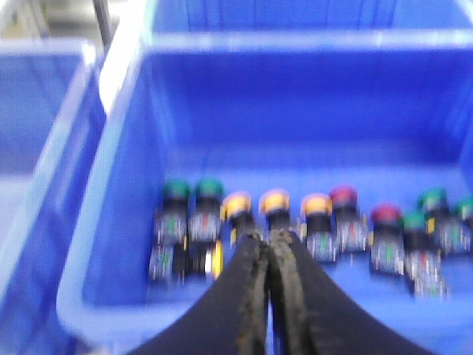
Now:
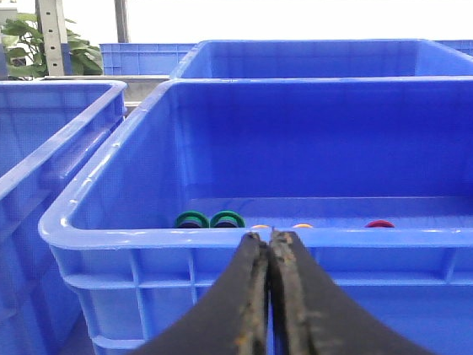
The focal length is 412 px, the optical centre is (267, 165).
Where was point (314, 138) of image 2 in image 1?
[290, 99]
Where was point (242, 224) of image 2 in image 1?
[223, 193]
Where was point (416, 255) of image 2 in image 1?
hidden
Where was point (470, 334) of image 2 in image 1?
hidden
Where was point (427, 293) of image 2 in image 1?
hidden
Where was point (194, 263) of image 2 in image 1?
hidden
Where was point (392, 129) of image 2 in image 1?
[365, 90]
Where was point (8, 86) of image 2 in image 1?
out of view
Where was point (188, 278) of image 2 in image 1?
hidden
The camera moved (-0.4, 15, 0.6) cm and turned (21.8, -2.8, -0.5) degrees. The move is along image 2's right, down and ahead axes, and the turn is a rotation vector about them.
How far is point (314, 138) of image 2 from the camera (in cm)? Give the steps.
In image 1: (290, 99)
Lens distortion: small
With the camera's turn undone = (290, 99) rotated by (-21.8, 2.8, 0.5) degrees = (311, 258)
Parallax in y = 258 - 138 = 120 px
Pixels from centre = 258 - 165 = 93 px
Depth = (focal length * move down - pixels from centre * move ahead) / parallax = (412 * 15 - 93 * 0.6) / 120 = (6180 - 55.8) / 120 = 6124.2 / 120 = 51.0 cm
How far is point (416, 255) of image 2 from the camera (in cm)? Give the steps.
In image 1: hidden, so can't triangulate
Depth ≈ 21.1 cm
